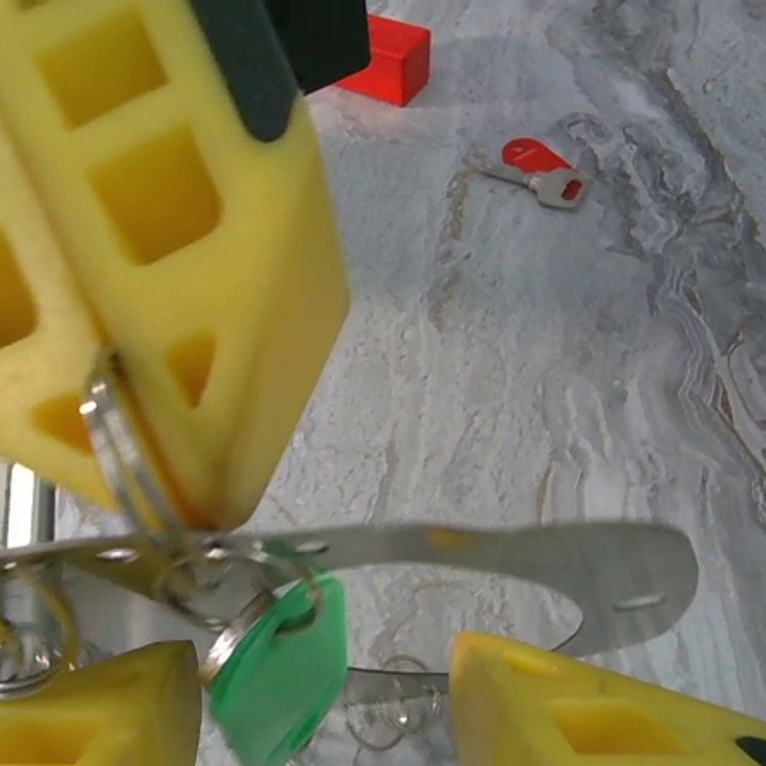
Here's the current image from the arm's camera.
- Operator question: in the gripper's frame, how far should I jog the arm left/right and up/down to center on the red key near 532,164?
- right 10.6 cm; up 4.2 cm
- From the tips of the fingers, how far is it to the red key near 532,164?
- approximately 30.5 cm
